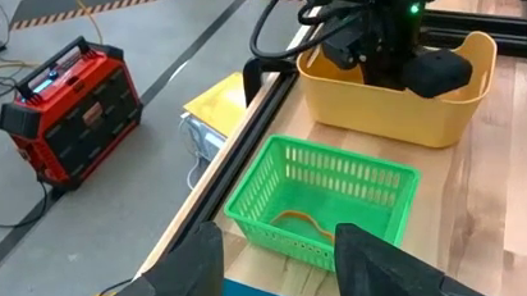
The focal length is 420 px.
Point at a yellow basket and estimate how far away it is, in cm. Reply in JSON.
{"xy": [383, 112], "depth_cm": 45.3}
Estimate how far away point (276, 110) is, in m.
0.54
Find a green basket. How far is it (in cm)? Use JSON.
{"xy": [320, 181], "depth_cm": 43.8}
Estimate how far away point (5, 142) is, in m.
1.93
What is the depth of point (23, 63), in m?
2.40
